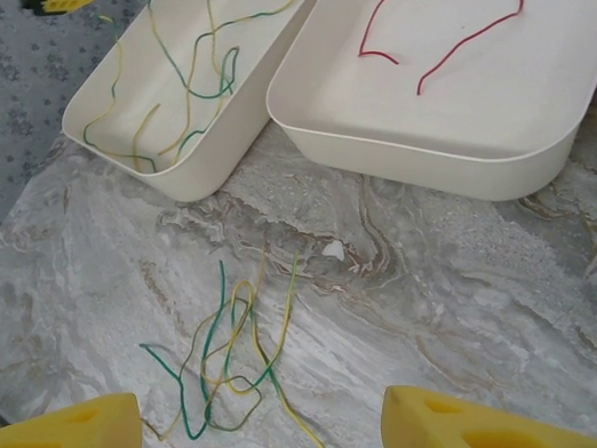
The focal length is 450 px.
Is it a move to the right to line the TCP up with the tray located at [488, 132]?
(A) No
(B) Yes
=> (B) Yes
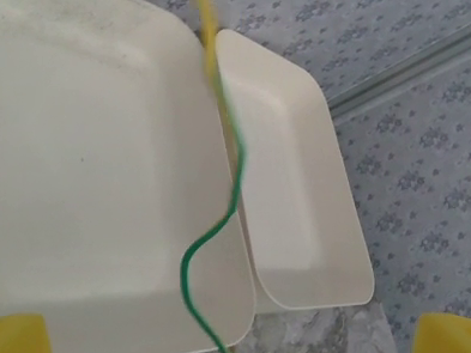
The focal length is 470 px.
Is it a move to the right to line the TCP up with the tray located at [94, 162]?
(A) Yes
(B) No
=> (B) No
